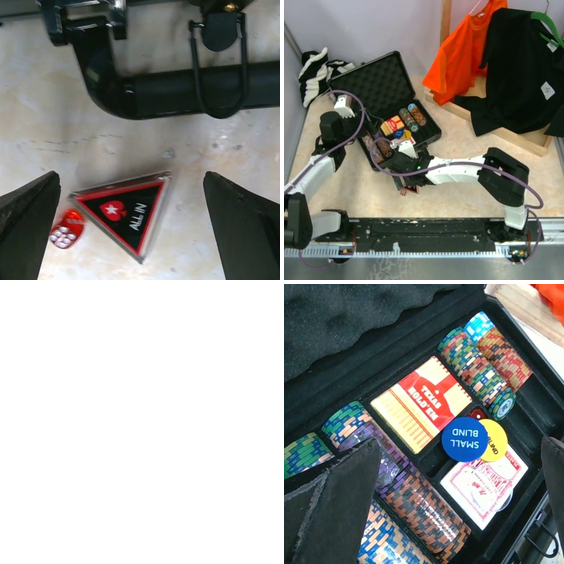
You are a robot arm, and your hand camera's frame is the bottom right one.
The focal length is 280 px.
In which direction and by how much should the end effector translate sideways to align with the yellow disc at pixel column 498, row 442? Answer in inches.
Approximately 1.7 inches to the right.
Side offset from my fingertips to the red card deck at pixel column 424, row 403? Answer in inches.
That's 1.5 inches to the left.
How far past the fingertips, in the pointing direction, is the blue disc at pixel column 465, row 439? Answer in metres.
Roughly 0.082 metres.
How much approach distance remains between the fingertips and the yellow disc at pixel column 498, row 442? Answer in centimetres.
9.1 centimetres forward.
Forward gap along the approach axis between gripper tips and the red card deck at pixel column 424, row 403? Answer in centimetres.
10.6 centimetres along the approach axis.
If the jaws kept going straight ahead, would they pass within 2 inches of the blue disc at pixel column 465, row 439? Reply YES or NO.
NO.
